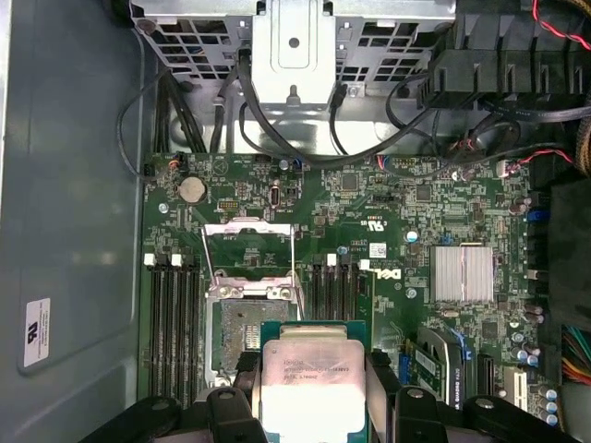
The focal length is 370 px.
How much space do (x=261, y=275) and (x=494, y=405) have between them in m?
0.20

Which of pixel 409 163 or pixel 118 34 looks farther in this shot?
pixel 409 163

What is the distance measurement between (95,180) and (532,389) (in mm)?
345

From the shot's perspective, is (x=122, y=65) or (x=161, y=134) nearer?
(x=122, y=65)

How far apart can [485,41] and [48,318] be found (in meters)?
0.29

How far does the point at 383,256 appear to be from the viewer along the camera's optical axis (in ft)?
0.93

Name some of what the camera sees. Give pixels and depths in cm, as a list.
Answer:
- cpu cover (248, 224): 24.1 cm

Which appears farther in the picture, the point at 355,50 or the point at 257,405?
the point at 355,50

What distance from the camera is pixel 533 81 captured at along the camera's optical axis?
216mm

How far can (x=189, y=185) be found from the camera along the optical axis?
28.3 centimetres

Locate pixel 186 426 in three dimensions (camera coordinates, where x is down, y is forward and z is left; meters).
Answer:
(0.056, 0.101, 0.030)

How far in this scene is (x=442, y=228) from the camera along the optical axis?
28.5 cm

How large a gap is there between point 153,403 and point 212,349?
18.2 centimetres

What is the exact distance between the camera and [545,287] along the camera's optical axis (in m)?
0.27

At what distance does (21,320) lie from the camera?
0.17m

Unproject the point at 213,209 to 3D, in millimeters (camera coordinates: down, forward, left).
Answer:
(-13, 288, 62)

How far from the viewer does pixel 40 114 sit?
167 mm

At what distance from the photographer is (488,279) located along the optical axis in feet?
0.89
